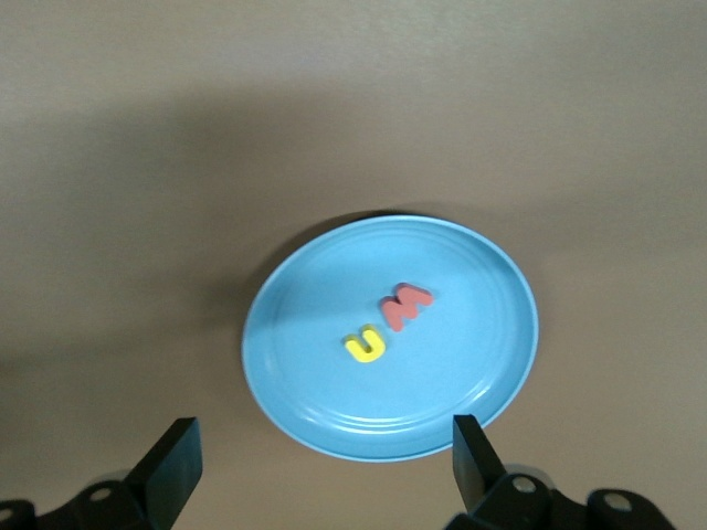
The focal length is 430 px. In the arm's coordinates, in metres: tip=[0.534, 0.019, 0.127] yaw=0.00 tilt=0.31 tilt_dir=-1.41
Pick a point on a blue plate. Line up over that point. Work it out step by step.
Blue plate: pixel (460, 356)
Going straight down, the gripper lands at: (326, 278)
Offset right in the picture ≈ 0.096 m
Offset up in the picture ≈ -0.067 m
Picture right, in the arm's axes = (cos(yaw), sin(yaw)) = (cos(0.00), sin(0.00)) = (1.000, 0.000)
Picture up, in the arm's axes = (-sin(yaw), cos(yaw)) = (0.000, 1.000)
Move = offset right × picture right + offset up × picture up = 0.096 × (1.000, 0.000) + (-0.067) × (0.000, 1.000) = (0.096, -0.067) m
New position = tip + move = (0.534, 0.019) + (0.096, -0.067) = (0.630, -0.048) m
Length of the move = √(0.096² + (-0.067)²) = 0.117 m
Lined up before moving (within 0.02 m)? 0.117 ≥ 0.02, so no
